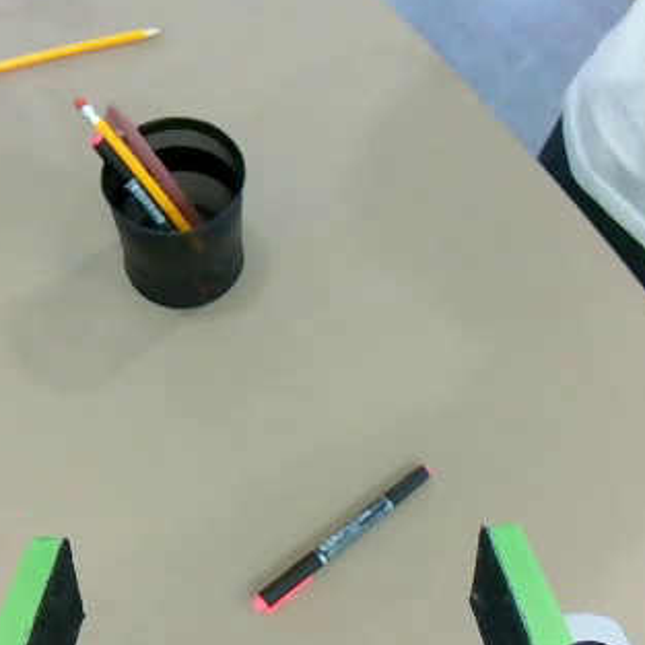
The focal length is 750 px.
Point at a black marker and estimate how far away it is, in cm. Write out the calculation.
Pixel: (345, 538)
Opposite edges: (257, 607), (428, 471)
Size in pixels = √((428 - 257)² + (607 - 471)²) = 218 px
Real size ≈ 13.2 cm
Depth = focal length · real size / size in pixels = 750 · 13.2 / 218 = 45.4 cm
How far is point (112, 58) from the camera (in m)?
0.578
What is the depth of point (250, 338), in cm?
48.6
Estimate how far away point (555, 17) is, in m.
1.966
